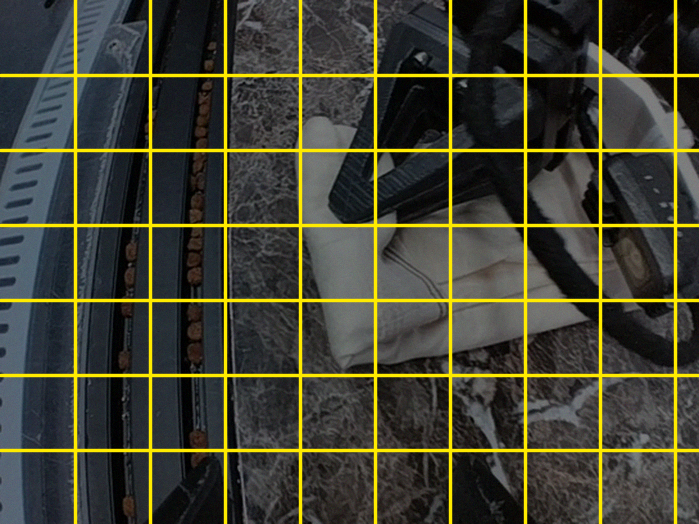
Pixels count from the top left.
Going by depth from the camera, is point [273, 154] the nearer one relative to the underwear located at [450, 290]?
No.

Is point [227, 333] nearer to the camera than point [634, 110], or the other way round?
Point [634, 110].

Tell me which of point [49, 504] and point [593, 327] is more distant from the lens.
Point [593, 327].

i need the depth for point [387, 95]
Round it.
6 inches.

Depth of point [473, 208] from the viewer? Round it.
7 inches.

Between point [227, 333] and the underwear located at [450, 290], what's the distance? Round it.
3 inches.

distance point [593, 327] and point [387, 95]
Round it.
5 inches.

